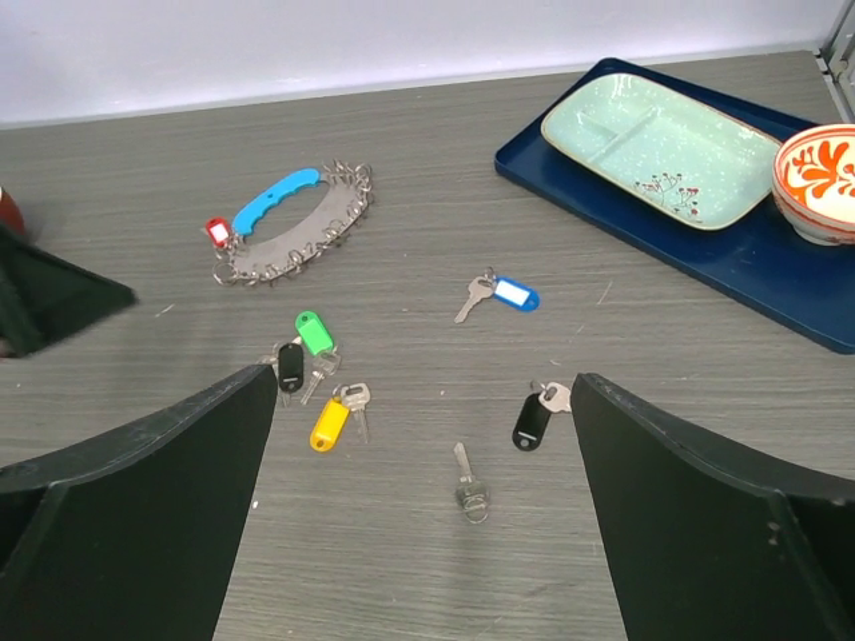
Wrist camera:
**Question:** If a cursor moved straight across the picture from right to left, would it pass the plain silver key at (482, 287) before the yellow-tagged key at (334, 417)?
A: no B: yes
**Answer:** B

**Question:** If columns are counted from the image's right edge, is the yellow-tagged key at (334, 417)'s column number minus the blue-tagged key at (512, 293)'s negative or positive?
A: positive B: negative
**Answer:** A

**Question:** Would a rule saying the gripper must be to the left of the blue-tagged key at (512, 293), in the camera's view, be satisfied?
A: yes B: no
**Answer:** A

